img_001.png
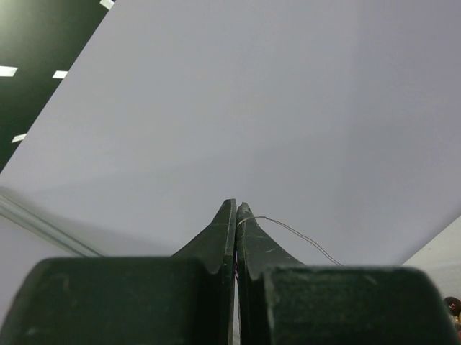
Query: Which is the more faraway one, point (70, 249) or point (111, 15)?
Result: Point (70, 249)
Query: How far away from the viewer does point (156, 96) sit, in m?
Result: Around 0.594 m
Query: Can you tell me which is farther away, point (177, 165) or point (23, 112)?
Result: Point (23, 112)
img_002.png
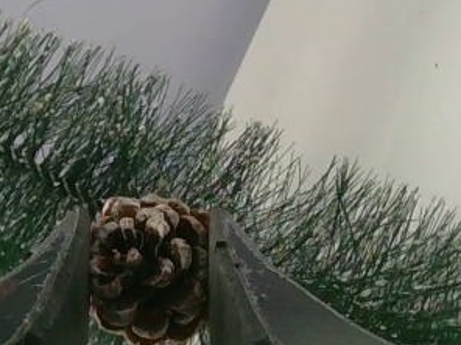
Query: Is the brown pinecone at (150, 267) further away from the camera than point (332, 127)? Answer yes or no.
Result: No
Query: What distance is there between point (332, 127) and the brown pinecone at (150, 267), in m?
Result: Around 0.423 m
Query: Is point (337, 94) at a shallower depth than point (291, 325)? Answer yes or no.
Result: No
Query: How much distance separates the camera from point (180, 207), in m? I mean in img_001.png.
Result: Around 0.676 m
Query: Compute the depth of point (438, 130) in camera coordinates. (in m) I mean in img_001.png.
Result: Around 0.657 m
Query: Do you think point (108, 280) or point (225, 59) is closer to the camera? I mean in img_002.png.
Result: Point (108, 280)
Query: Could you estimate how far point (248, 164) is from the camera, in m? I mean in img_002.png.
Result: Around 0.205 m
